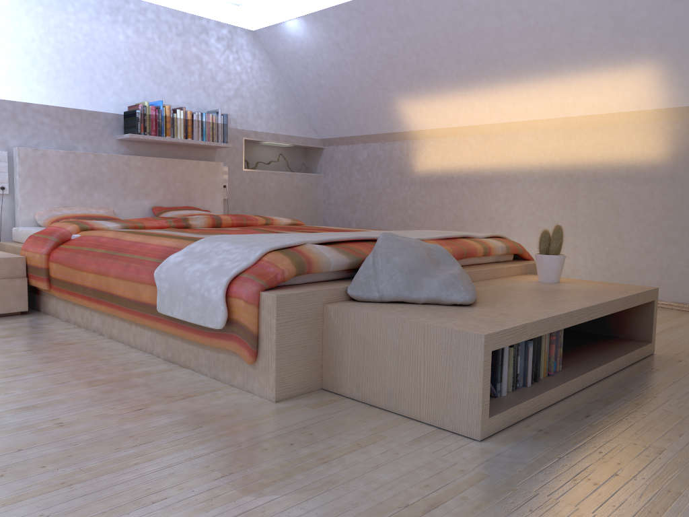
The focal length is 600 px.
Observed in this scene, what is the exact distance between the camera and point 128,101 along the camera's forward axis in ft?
15.2

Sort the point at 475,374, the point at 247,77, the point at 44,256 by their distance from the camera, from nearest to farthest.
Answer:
the point at 475,374 → the point at 44,256 → the point at 247,77

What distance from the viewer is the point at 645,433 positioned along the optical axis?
5.78ft

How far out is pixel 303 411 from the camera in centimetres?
189

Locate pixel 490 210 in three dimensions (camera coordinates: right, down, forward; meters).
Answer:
(1.19, -0.39, 4.86)

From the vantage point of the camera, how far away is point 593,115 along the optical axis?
418 cm

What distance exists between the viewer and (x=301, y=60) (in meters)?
5.38

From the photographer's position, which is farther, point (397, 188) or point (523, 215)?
point (397, 188)

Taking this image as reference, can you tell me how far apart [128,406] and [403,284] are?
100cm

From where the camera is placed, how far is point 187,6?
4.94 metres

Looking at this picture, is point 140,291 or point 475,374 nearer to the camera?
point 475,374

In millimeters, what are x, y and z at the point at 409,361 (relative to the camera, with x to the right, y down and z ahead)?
(200, 315, 1834)

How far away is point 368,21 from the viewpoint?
4.64 meters

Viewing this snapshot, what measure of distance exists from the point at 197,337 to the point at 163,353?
0.34 meters

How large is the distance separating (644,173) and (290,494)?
3.61 meters

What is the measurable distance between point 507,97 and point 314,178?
2277 millimetres

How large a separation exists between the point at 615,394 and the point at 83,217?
345cm

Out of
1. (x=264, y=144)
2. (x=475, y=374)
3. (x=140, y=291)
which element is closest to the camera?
(x=475, y=374)

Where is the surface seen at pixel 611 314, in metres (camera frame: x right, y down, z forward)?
(1.26, 0.27, 2.82)

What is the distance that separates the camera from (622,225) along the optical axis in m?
4.15

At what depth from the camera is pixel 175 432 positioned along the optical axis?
1.70 meters

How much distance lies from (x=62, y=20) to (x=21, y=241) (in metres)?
1.63

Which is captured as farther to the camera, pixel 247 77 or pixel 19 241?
pixel 247 77
